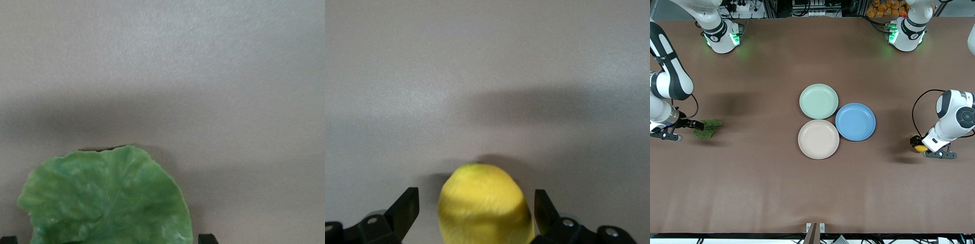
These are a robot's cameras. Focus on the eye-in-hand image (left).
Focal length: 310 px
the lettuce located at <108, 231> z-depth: 18.9 centimetres
